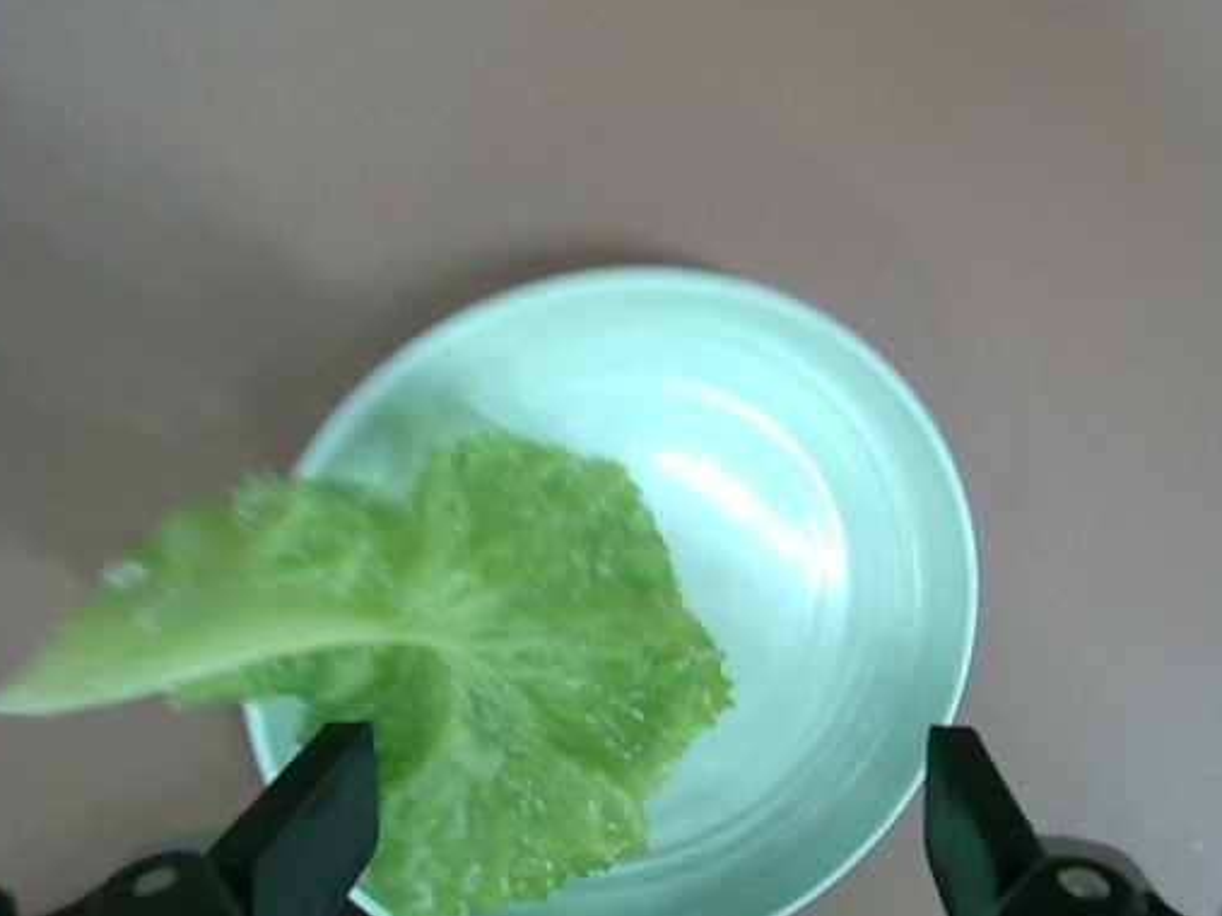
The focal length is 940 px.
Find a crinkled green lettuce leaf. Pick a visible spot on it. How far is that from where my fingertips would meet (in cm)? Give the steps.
Where the fingertips would meet: at (650, 778), depth ~ 16.4 cm
Crinkled green lettuce leaf: at (497, 668), depth ~ 24.1 cm
Forward = object depth - fingertip depth = 24.1 - 16.4 = 7.7 cm
Right of the fingertips ~ -4.4 cm
Down from the fingertips ~ 0.1 cm
Distance = sqrt(forward**2 + right**2 + down**2) = sqrt(7.7**2 + (-4.4)**2 + 0.1**2) = 8.9 cm
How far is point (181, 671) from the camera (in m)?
0.195
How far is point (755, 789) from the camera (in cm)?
28.7
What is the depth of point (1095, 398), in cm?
30.6
